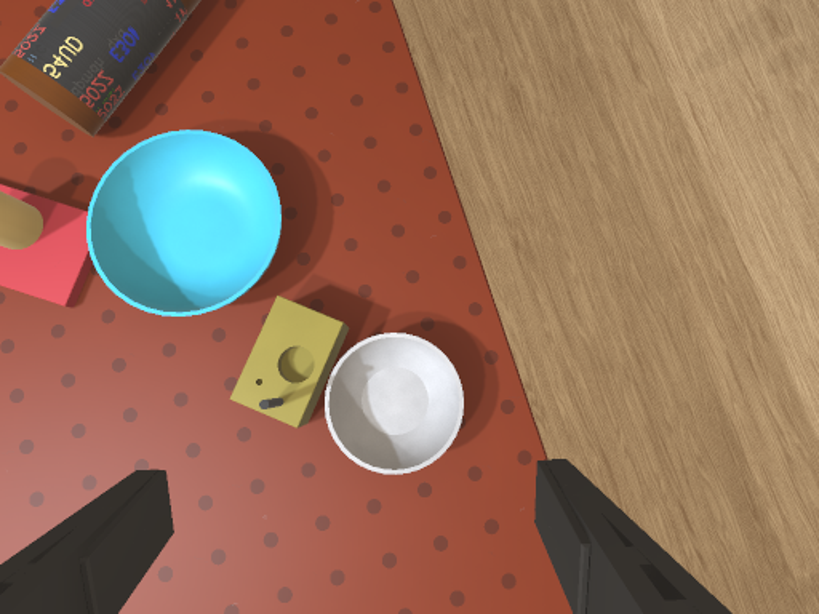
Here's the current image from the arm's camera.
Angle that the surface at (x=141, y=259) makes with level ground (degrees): 35
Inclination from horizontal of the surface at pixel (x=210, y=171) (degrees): 36
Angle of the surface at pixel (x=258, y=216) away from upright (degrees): 57
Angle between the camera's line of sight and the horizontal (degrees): 82
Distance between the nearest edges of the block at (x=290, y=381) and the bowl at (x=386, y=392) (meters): 0.006
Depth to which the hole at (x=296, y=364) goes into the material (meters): 0.010
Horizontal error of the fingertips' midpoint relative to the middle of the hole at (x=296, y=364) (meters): 0.073
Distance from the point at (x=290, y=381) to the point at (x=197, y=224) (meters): 0.150
